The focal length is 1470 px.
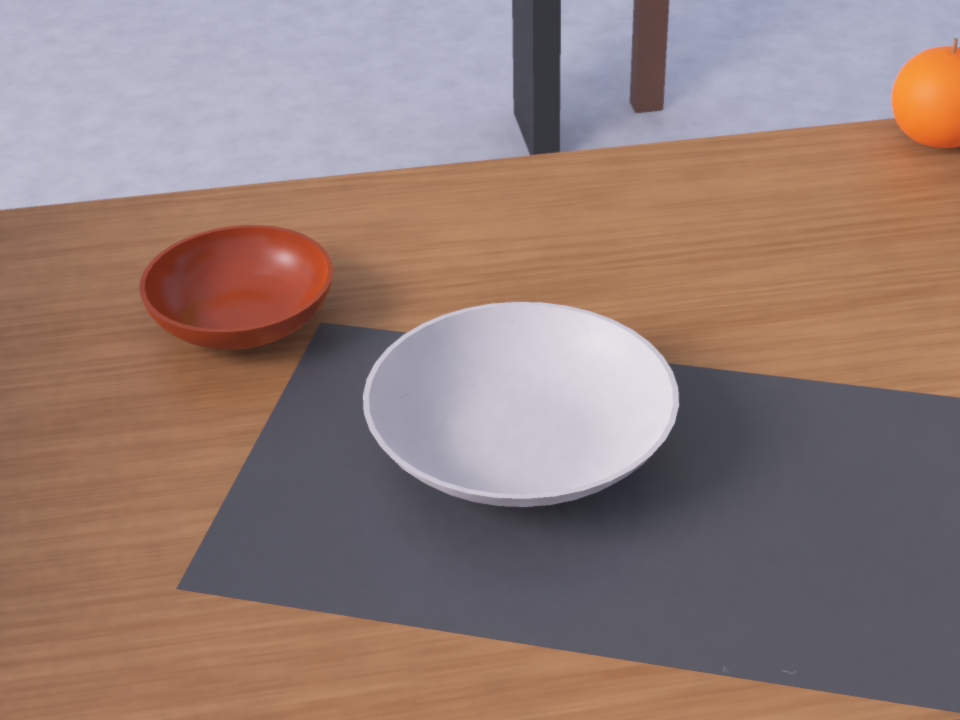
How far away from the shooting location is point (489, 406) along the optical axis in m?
0.80

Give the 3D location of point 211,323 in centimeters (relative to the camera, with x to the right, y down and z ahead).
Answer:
(-15.8, -2.2, 86.6)

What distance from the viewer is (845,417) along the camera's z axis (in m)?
0.79

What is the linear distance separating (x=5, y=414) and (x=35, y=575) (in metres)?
0.13

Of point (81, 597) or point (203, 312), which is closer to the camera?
point (81, 597)

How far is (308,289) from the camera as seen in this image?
0.88 m

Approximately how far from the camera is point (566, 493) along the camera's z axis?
0.70 m

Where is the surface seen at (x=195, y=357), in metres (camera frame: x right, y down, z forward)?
(-0.164, -0.001, 0.847)

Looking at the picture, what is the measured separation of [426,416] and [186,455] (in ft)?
0.42

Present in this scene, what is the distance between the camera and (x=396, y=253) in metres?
0.93

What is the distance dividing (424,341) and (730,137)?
0.34 metres

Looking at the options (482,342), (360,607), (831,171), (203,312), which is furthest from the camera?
(831,171)

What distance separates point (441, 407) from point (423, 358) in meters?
0.03

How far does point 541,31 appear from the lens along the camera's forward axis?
2669mm

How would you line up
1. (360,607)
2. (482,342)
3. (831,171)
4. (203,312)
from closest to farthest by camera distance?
(360,607), (482,342), (203,312), (831,171)

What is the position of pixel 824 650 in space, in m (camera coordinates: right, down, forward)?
(0.154, 0.130, 0.659)

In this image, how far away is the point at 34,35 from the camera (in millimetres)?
3371

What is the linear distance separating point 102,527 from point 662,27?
2339mm

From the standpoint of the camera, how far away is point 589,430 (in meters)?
0.78

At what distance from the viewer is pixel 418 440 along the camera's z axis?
0.77 m

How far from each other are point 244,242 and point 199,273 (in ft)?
0.11

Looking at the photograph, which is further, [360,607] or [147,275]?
[147,275]
